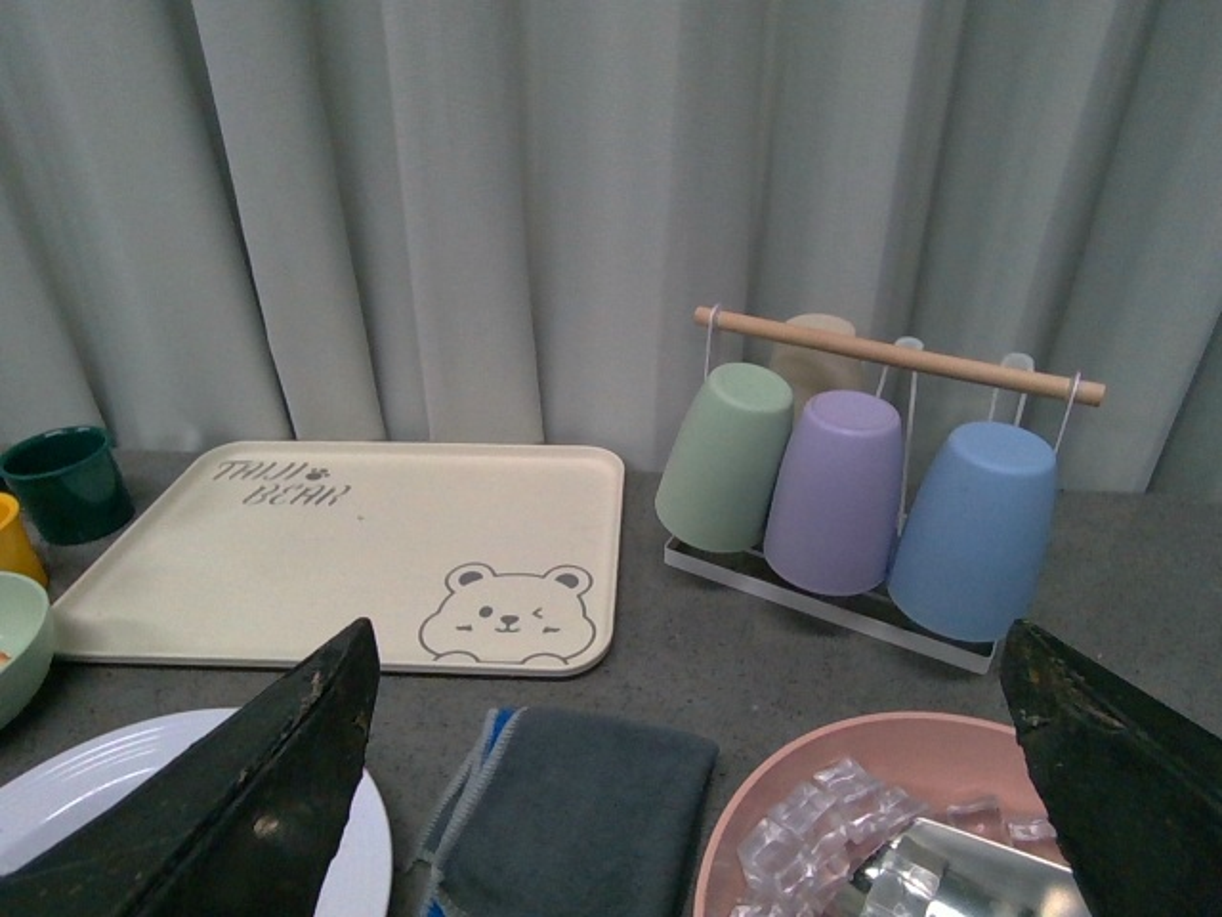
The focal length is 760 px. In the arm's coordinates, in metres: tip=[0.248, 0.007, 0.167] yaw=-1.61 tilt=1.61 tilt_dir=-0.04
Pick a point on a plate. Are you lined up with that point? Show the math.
Plate: at (83, 782)
Where the gripper would land if it went straight down: below the image
Gap right in the image: about -0.296 m
Gap up in the image: about 0.196 m
Image right, in the arm's axes = (cos(yaw), sin(yaw)) = (cos(-1.61), sin(-1.61)) = (-0.039, -0.999)
Image up, in the arm's axes = (-sin(yaw), cos(yaw)) = (0.999, -0.039)
Move = gap right * image right + gap up * image up = -0.296 * (-0.039, -0.999) + 0.196 * (0.999, -0.039) = (0.207, 0.288) m
Target = tip + move = (0.248, 0.007) + (0.207, 0.288) = (0.455, 0.295) m
Distance to move = sqrt(0.207^2 + 0.288^2) = 0.355 m
Lined up (within 0.02 m)? 0.355 >= 0.02, so no
